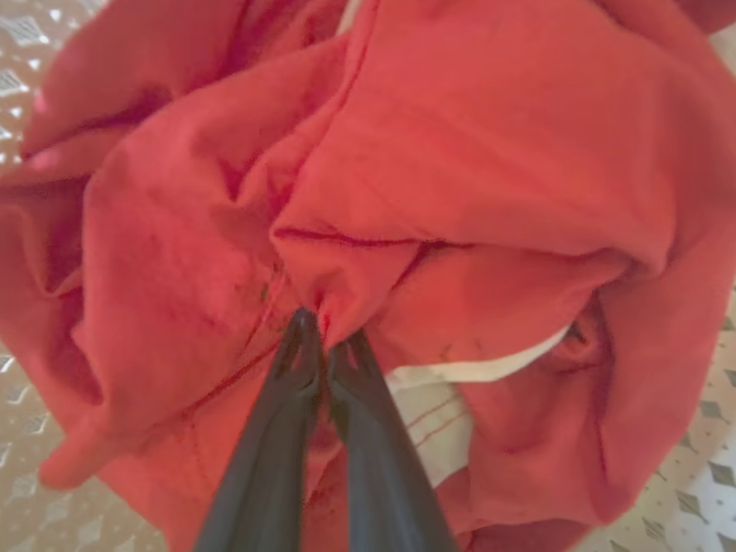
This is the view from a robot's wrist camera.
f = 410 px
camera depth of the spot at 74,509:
0.13 metres.
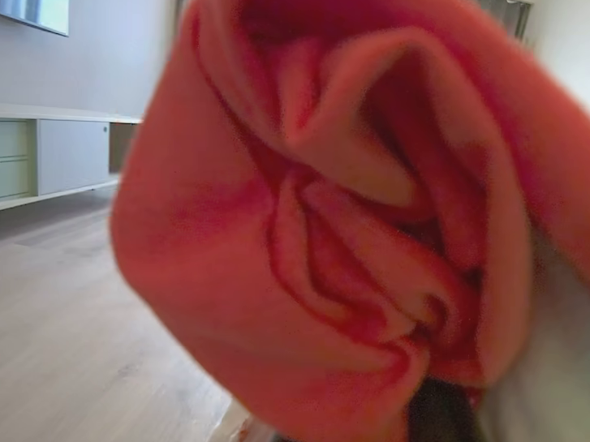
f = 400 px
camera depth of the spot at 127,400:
0.97 metres.
